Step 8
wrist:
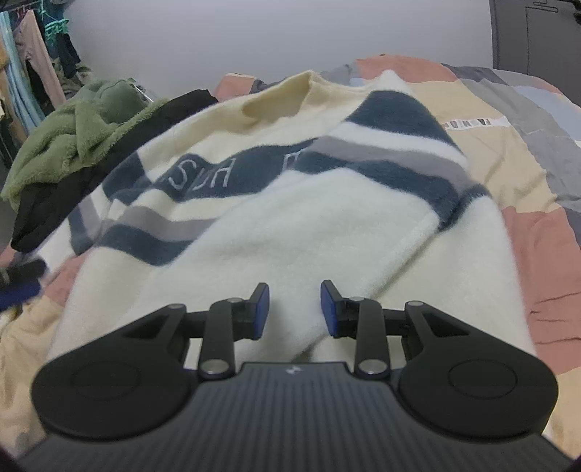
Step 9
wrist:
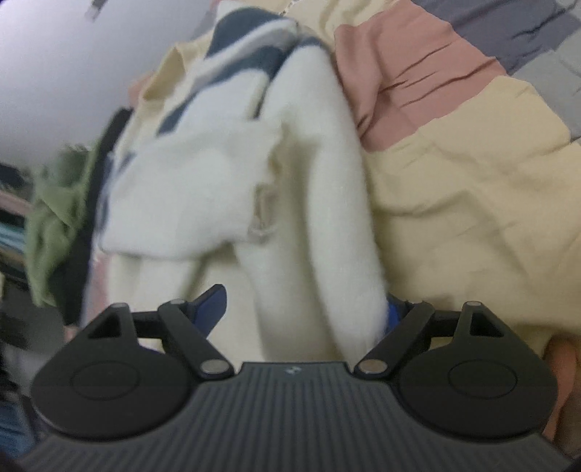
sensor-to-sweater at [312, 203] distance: 0.14 m.
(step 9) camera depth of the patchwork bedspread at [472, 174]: 0.13 m.
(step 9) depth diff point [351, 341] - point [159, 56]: -1.22 m.
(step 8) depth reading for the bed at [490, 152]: 0.26 m.
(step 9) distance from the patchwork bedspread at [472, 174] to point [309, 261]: 0.11 m.
